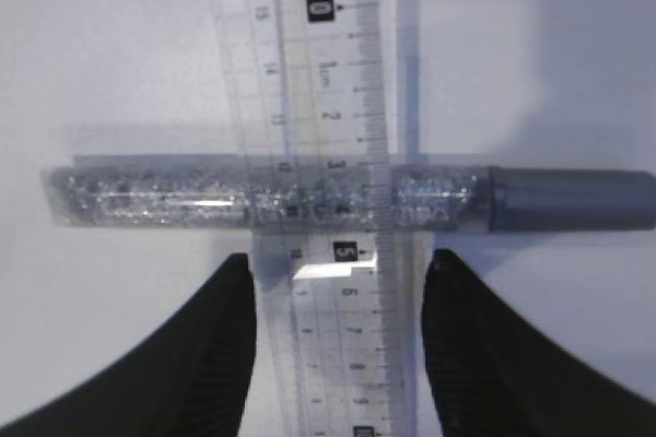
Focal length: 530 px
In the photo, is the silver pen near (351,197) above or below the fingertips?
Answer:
Above.
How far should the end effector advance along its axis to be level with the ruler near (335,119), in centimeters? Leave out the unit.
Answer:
1.0
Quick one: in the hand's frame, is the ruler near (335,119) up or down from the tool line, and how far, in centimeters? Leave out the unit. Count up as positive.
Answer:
3.2
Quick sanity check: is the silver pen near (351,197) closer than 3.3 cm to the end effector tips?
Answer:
Yes.
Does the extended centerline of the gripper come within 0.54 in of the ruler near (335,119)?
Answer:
No.
